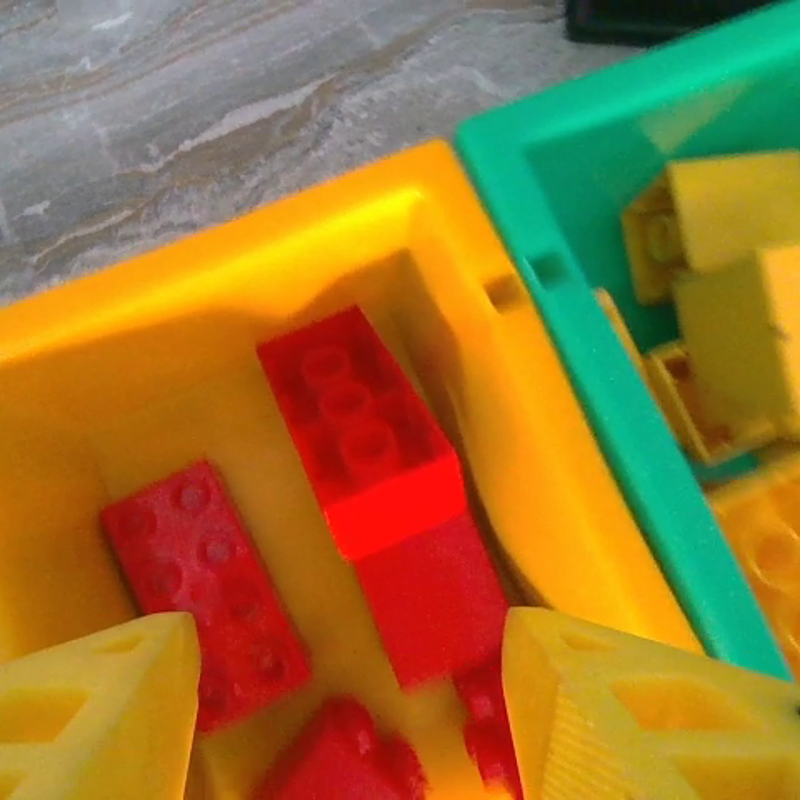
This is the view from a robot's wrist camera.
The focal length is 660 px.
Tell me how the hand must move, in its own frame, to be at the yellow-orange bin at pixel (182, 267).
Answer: left: 3.2 cm, up: 4.1 cm and forward: 5.5 cm
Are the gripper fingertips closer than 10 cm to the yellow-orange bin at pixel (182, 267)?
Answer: yep
